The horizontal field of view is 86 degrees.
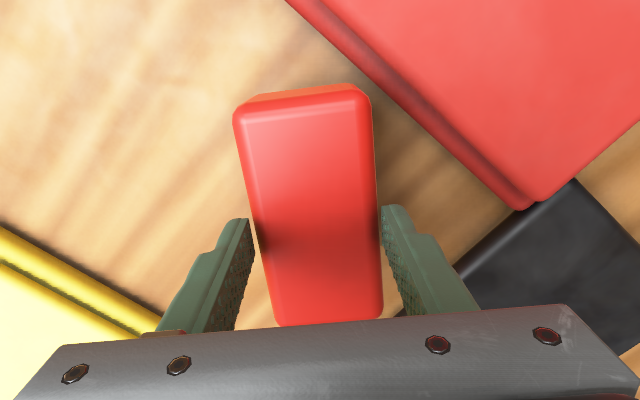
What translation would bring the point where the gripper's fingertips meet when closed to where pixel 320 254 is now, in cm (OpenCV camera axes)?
(0.2, 1.2, 0.2)

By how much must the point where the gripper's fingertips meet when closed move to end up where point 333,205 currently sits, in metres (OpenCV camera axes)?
(0.008, -0.012, -0.008)

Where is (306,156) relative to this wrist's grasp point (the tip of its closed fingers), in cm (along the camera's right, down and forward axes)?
(-0.4, -3.3, -1.7)

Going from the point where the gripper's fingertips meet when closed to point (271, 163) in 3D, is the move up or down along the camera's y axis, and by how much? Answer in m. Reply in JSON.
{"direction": "up", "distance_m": 0.030}

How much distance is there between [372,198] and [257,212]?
0.172ft

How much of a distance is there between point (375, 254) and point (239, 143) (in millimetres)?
81

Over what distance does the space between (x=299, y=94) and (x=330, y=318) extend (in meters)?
0.11

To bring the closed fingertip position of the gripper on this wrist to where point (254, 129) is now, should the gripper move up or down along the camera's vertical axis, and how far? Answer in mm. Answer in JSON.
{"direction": "up", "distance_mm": 43}

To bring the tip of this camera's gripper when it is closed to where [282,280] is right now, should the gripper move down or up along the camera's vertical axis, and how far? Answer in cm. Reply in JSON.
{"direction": "down", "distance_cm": 2.5}

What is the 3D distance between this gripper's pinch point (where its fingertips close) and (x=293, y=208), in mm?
16

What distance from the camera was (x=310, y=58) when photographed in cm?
20.2

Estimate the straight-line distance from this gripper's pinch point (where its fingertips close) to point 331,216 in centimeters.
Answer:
1.1

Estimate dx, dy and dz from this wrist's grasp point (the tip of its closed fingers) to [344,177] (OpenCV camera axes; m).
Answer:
(0.012, -0.024, -0.013)

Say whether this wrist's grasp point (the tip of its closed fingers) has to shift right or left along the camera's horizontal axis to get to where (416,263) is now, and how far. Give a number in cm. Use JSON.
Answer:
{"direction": "right", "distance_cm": 3.3}

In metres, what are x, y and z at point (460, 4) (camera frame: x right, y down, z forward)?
(0.065, -0.090, 0.160)

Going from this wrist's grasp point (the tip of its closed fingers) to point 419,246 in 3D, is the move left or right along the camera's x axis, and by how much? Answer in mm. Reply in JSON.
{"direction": "right", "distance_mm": 37}

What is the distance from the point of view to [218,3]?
0.625ft

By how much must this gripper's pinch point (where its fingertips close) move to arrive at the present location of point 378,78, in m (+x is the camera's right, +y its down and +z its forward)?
(0.034, -0.081, 0.028)

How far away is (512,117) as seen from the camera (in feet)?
0.59

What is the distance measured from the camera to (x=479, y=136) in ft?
0.61
